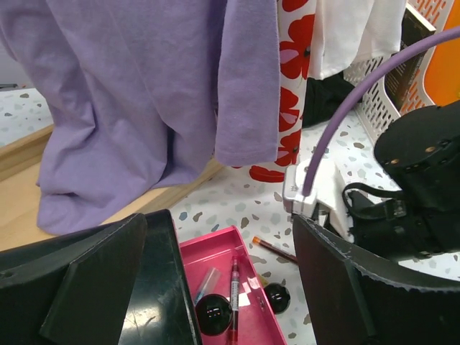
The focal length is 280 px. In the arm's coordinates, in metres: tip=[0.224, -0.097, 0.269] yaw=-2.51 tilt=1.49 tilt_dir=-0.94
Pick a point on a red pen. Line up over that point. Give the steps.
Red pen: at (233, 291)
Going straight down, the gripper lands at: (218, 318)
Gap right in the picture ≈ 0.015 m
Gap up in the picture ≈ 0.011 m
Picture right, in the arm's axes = (cos(yaw), sin(yaw)) = (cos(-2.51), sin(-2.51)) = (-0.807, -0.590)
Picture up, in the arm's axes = (-sin(yaw), cos(yaw)) = (0.590, -0.807)
Move = gap right * picture right + gap up * picture up = 0.015 * (-0.807, -0.590) + 0.011 * (0.590, -0.807) = (-0.006, -0.018) m
Target = tip + move = (0.224, -0.097) + (-0.006, -0.018) = (0.218, -0.115) m
Length of the move = sqrt((-0.006)^2 + (-0.018)^2) = 0.019 m
Lined up before the move (within 0.02 m)? 0.019 < 0.02, so yes
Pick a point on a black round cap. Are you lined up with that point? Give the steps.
Black round cap: at (213, 314)
Going straight down, the gripper lands at: (218, 318)
Gap right in the picture ≈ -0.004 m
Gap up in the picture ≈ -0.026 m
Picture right, in the arm's axes = (cos(yaw), sin(yaw)) = (cos(-2.51), sin(-2.51)) = (-0.807, -0.590)
Picture up, in the arm's axes = (-sin(yaw), cos(yaw)) = (0.590, -0.807)
Move = gap right * picture right + gap up * picture up = -0.004 * (-0.807, -0.590) + (-0.026) * (0.590, -0.807) = (-0.012, 0.023) m
Target = tip + move = (0.224, -0.097) + (-0.012, 0.023) = (0.212, -0.074) m
Length of the move = sqrt((-0.012)^2 + 0.023^2) = 0.026 m
Lined up (within 0.02 m)? 0.026 >= 0.02, so no
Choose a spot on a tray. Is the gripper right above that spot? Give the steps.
Tray: at (215, 259)
Going straight down, the gripper lands at: (218, 318)
Gap right in the picture ≈ -0.005 m
Gap up in the picture ≈ 0.048 m
Picture right, in the arm's axes = (cos(yaw), sin(yaw)) = (cos(-2.51), sin(-2.51)) = (-0.807, -0.590)
Picture up, in the arm's axes = (-sin(yaw), cos(yaw)) = (0.590, -0.807)
Move = gap right * picture right + gap up * picture up = -0.005 * (-0.807, -0.590) + 0.048 * (0.590, -0.807) = (0.032, -0.036) m
Target = tip + move = (0.224, -0.097) + (0.032, -0.036) = (0.256, -0.133) m
Length of the move = sqrt(0.032^2 + (-0.036)^2) = 0.048 m
Lined up (within 0.02 m)? 0.048 >= 0.02, so no
